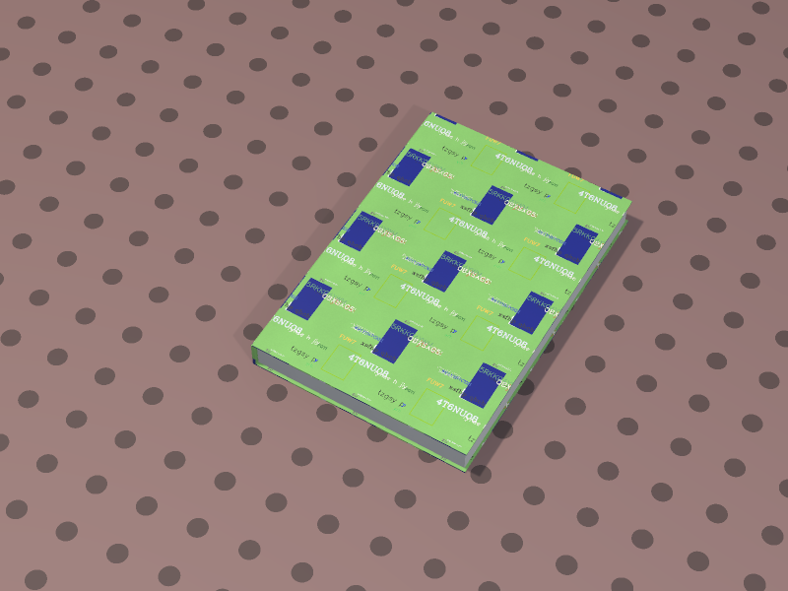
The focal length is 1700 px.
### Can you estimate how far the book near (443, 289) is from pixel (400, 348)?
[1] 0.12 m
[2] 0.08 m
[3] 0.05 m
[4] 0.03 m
[3]

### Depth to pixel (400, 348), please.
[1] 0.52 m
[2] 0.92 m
[2]

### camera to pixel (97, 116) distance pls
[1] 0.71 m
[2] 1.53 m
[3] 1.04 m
[3]

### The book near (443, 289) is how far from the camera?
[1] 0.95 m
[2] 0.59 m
[1]

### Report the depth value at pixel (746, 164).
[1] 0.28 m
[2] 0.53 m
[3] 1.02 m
[3]

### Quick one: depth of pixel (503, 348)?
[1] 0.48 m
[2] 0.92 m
[2]

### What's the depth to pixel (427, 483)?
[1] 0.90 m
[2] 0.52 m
[1]

